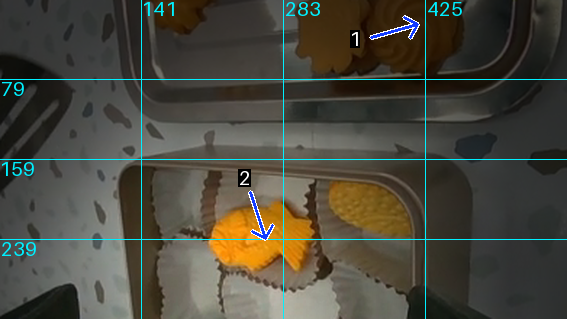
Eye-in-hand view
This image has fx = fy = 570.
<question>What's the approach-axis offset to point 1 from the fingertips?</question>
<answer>About 5.6in, forward only.</answer>
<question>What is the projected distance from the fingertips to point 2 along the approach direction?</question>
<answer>Around 4.5in forward.</answer>
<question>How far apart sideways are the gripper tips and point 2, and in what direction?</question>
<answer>0.4in to the right, approximately.</answer>
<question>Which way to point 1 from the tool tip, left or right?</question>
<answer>I'm going with right.</answer>
